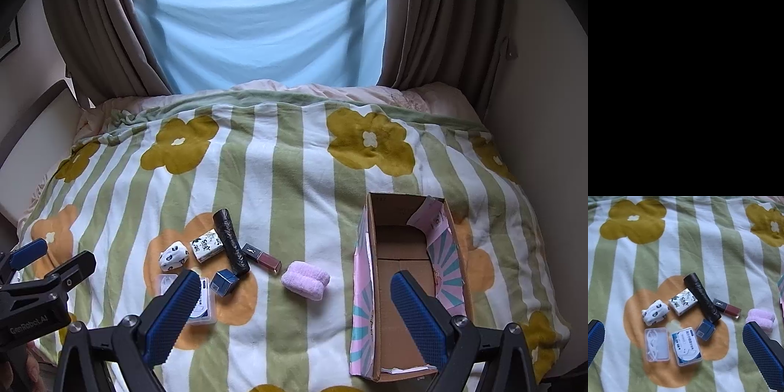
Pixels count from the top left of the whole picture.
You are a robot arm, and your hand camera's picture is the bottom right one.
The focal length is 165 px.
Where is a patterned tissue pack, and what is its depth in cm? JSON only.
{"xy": [683, 302], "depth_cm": 42.2}
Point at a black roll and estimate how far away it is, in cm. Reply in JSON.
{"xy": [702, 299], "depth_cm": 42.7}
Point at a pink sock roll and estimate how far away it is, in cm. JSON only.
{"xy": [761, 319], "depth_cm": 36.9}
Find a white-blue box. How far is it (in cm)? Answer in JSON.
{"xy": [686, 347], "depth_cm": 34.9}
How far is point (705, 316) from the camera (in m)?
0.42
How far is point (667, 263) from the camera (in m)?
0.49
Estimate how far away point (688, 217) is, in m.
0.61
